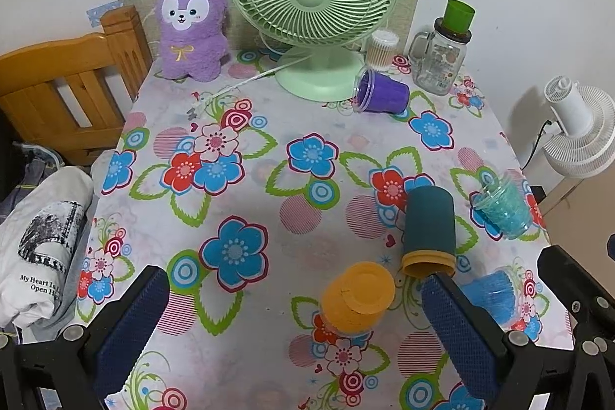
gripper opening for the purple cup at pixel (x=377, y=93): 6.3 centimeters.
